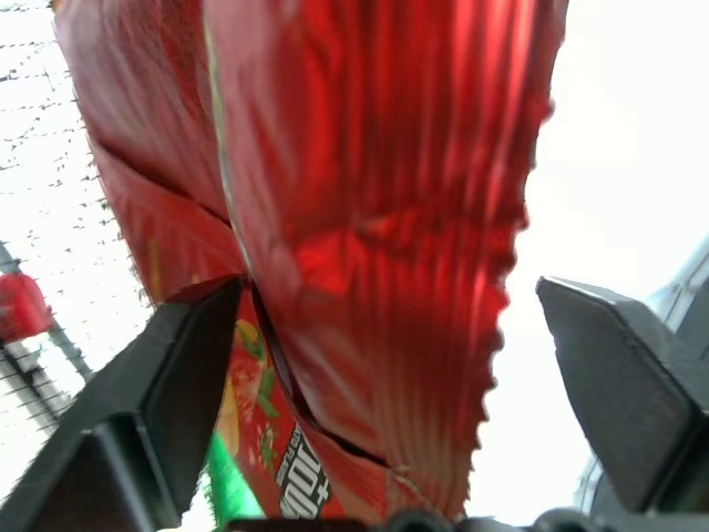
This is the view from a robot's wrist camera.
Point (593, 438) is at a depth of 84 mm.
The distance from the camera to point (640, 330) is 74 mm.
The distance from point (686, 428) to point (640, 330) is 17 mm.
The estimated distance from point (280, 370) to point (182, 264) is 53 mm.
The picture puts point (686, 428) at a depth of 63 mm.
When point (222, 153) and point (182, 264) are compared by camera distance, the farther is point (182, 264).
